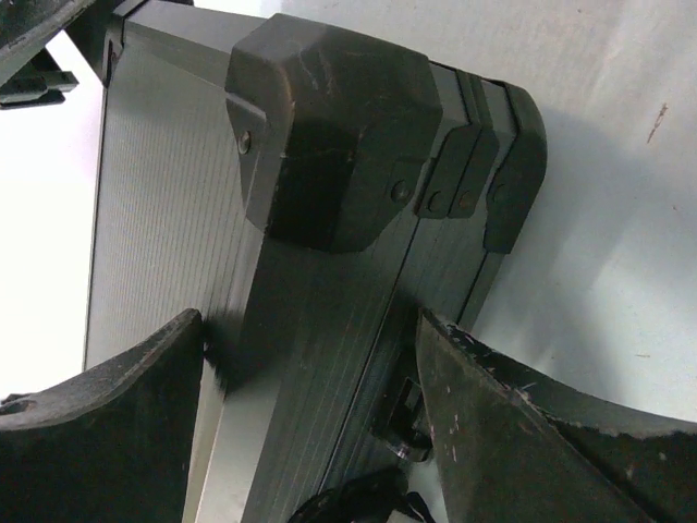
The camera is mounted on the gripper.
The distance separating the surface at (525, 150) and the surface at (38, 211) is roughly 0.591 m.
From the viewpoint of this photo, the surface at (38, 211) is 0.542 m away.
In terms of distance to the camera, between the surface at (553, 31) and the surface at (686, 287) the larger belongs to the surface at (553, 31).
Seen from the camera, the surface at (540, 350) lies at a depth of 0.157 m.
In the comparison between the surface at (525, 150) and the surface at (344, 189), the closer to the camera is the surface at (344, 189).
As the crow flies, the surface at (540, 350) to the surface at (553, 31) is 0.101 m.
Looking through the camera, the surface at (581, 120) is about 0.145 m away.
